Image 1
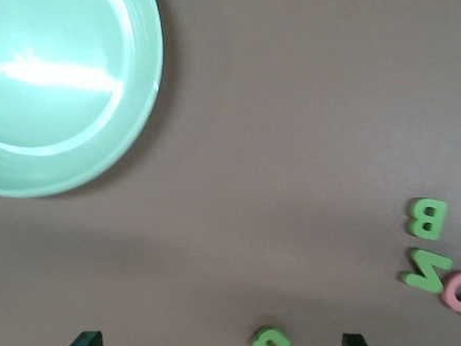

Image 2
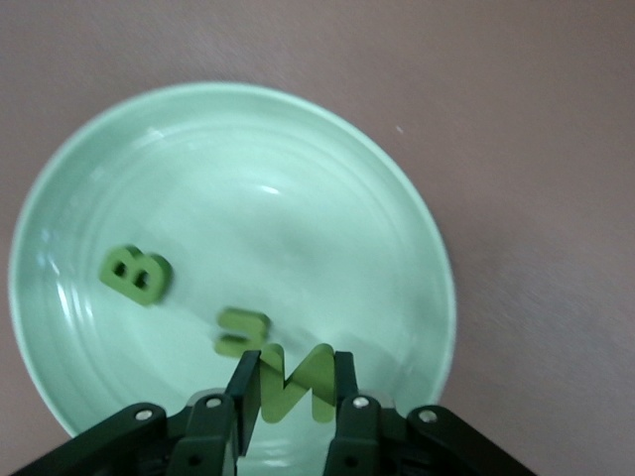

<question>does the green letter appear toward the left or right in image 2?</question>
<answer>left</answer>
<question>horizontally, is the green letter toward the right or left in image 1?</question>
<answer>right</answer>
